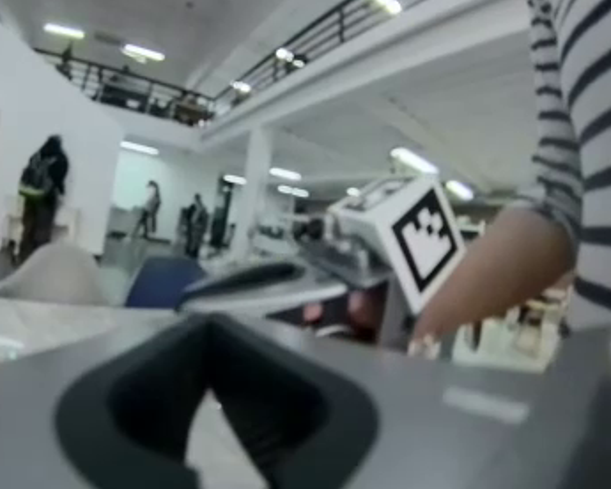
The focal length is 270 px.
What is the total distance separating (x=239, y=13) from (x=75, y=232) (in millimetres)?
5355

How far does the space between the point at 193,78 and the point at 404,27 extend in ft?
22.91

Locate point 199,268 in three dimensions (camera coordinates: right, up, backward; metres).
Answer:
(-0.462, -0.121, -1.149)

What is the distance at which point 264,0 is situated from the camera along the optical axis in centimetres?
363.7

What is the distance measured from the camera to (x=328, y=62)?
2240mm

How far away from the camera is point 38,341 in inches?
14.24

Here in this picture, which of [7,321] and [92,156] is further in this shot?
[92,156]

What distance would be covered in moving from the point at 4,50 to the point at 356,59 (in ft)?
14.43

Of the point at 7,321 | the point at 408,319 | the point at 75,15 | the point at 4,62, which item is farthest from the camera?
the point at 75,15

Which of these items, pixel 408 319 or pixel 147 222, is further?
pixel 147 222

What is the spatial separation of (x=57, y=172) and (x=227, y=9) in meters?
5.27

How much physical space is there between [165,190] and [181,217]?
27.81 inches

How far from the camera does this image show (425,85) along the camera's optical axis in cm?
249.1

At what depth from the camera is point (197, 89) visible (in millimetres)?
6723

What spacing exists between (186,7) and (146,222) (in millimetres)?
5168

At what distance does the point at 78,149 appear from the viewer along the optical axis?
2.49 m

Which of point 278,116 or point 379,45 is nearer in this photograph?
point 379,45

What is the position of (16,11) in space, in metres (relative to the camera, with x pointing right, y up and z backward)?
(-6.449, 5.455, -2.212)

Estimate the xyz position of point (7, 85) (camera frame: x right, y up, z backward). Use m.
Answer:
(-3.605, 1.883, -1.541)

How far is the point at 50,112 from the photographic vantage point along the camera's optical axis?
2.07 meters

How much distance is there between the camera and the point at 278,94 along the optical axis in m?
2.87

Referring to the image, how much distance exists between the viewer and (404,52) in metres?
1.81

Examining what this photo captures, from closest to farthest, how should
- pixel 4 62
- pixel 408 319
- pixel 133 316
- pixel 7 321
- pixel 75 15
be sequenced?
pixel 408 319
pixel 7 321
pixel 133 316
pixel 4 62
pixel 75 15
